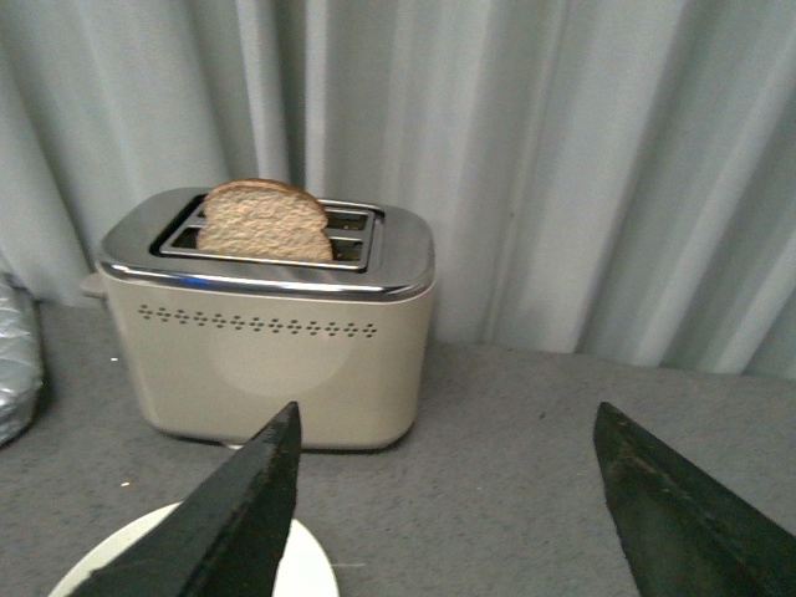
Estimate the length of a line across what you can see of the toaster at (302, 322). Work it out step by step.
Real size ≈ 23.6 cm
Edges: (108, 306), (427, 333)
Size in the image = √((427 - 108)² + (333 - 306)²) = 320 px
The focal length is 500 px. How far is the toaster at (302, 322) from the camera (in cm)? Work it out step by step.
Distance from the camera = focal length × real size / size in the image = 500 × 23.6 / 320 = 36.9 cm
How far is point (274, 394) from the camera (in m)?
0.390
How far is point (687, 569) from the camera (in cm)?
7.3
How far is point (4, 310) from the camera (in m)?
0.524
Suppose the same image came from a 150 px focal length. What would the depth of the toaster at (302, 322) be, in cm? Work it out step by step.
Distance from the camera = focal length × real size / size in the image = 150 × 23.6 / 320 = 11.1 cm
